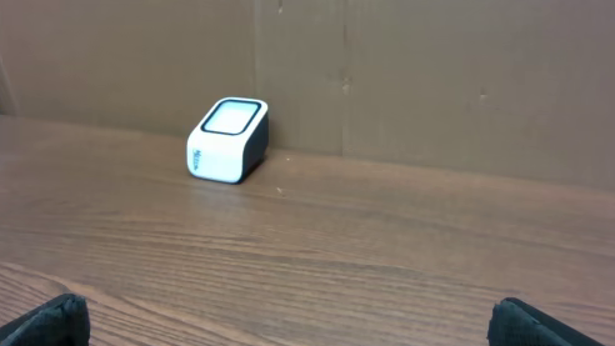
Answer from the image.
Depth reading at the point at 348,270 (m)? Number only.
0.401
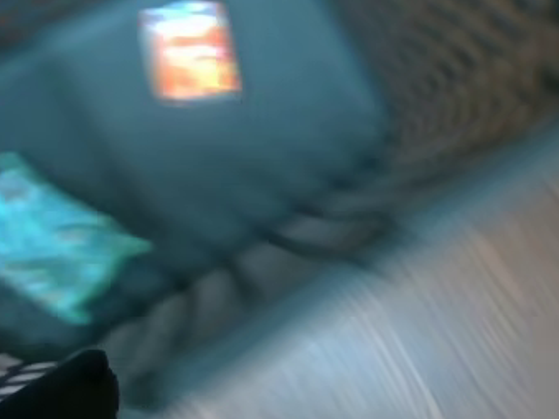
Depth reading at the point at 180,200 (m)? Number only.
0.441
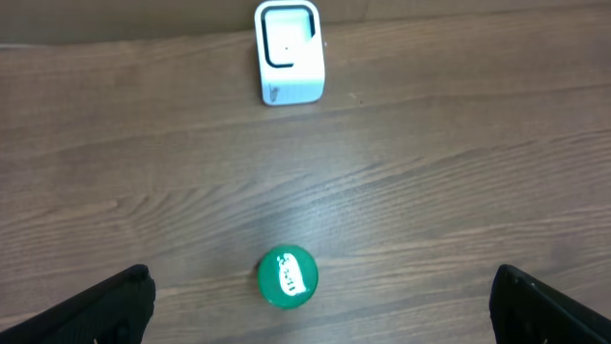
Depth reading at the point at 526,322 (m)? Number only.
0.077
